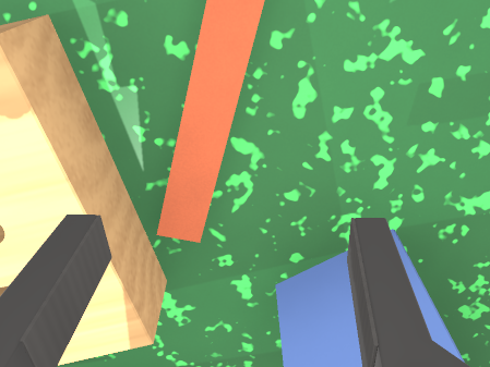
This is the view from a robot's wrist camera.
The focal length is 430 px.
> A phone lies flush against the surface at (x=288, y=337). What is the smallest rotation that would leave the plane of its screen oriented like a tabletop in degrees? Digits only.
90
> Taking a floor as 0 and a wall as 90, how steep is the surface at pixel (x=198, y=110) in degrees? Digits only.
0
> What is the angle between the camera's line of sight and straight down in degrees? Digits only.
30
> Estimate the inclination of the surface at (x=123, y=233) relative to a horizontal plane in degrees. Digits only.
90
